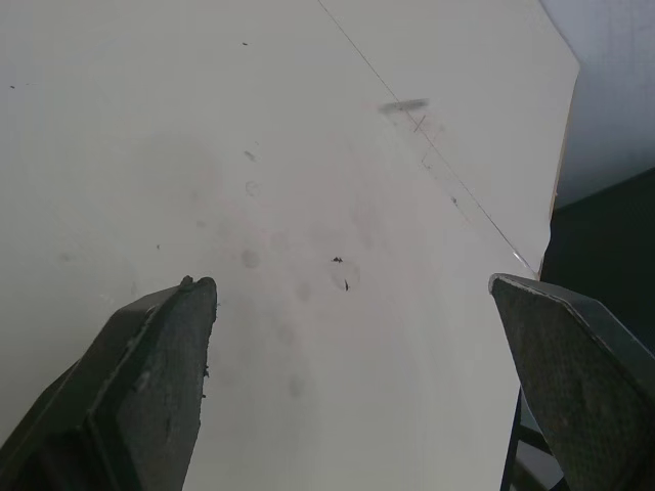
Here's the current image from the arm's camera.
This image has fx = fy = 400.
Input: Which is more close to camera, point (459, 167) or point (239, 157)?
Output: Point (239, 157)
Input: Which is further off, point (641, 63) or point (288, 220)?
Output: Point (641, 63)
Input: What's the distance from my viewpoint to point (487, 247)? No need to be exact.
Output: 299mm
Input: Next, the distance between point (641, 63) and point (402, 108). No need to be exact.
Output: 518mm
